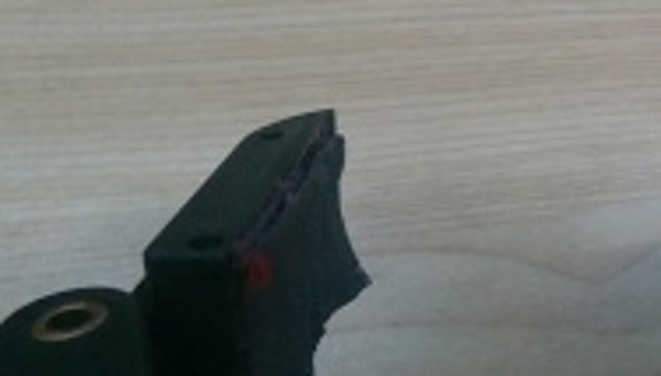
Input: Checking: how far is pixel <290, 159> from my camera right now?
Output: Its depth is about 3.5 inches.
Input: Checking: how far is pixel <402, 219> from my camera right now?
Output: Its depth is about 5.8 inches.
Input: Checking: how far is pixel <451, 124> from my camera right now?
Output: Its depth is about 6.2 inches.
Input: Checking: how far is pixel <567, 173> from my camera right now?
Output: Its depth is about 5.9 inches.
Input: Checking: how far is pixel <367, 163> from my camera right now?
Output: Its depth is about 6.0 inches.
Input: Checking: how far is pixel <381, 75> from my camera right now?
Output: Its depth is about 6.5 inches.
